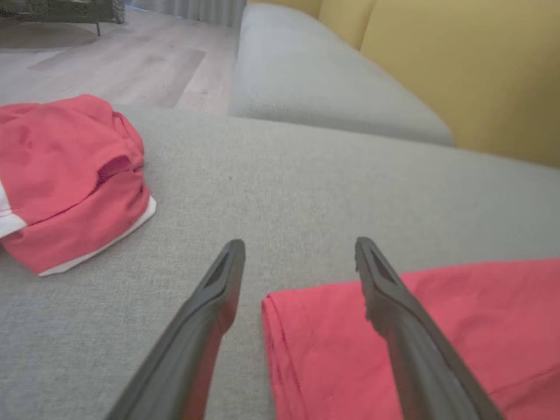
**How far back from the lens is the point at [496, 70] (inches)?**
Looks like 24 inches.

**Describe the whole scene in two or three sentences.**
Two pieces of red cloth lie on a grey fabric surface, one at the left with white edging and one at the lower right near two dark gripper fingers. Behind them is a grey cushioned seat with a yellow back, and a light wood-look floor is visible at the upper left.

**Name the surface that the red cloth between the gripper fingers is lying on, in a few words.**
On a grey fabric surface

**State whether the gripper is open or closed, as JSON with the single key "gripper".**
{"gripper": "open"}

